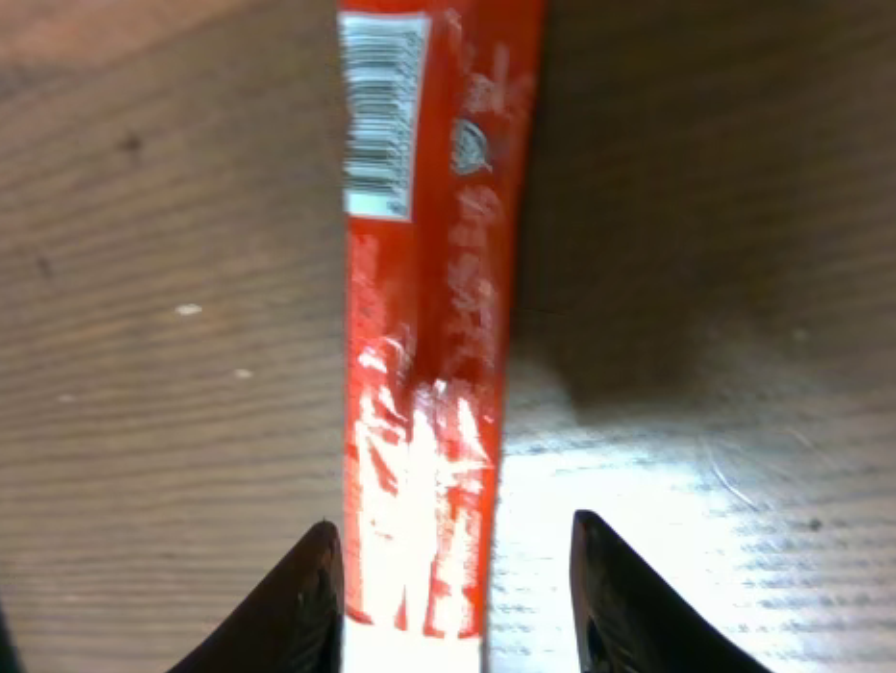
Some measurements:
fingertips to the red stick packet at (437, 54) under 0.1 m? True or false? true
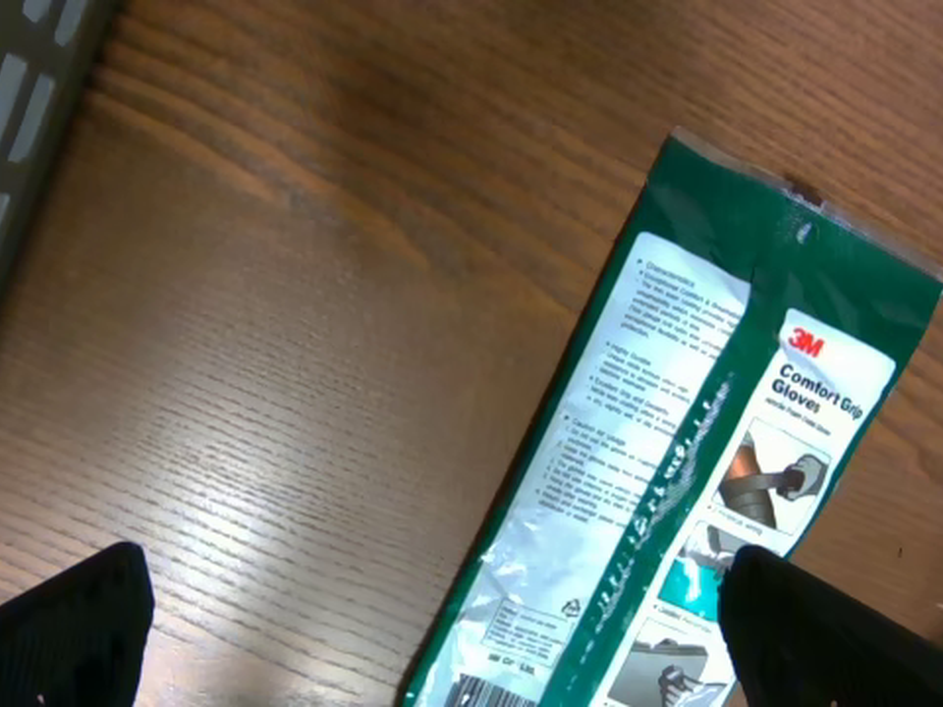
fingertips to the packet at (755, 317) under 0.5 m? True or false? true
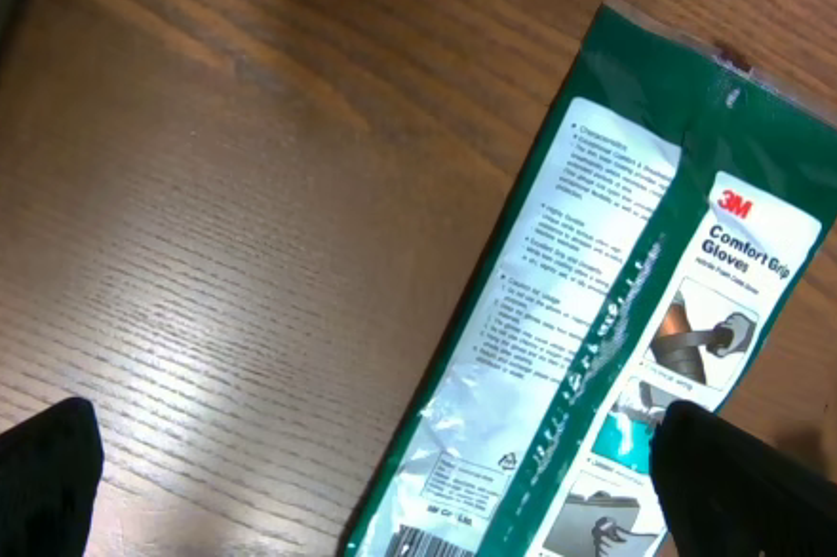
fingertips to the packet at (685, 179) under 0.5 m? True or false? true
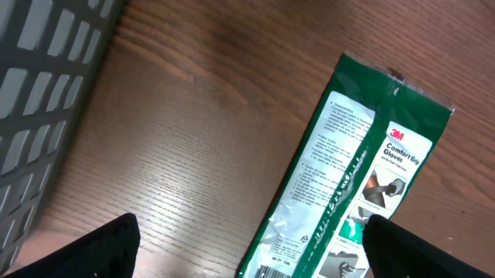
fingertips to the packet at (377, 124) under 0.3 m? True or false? true
